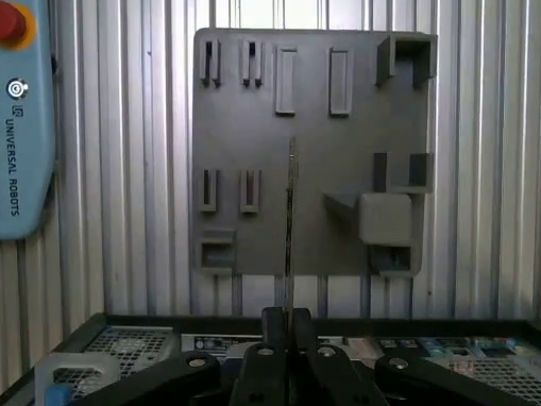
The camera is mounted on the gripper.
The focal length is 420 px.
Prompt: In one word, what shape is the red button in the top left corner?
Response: Round

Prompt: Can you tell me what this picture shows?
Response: A black gripper holds a thin upright piece in front of a grey plate with slots and holders on a corrugated metal wall, with a blue Universal Robots pendant at the left and electronics below.

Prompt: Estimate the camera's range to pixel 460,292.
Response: 393 mm

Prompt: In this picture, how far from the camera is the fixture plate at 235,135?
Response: 368 mm

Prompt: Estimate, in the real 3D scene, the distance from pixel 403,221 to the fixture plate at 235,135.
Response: 181 mm

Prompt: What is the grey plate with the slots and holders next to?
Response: It is up against a ridged, corrugated metal wall.

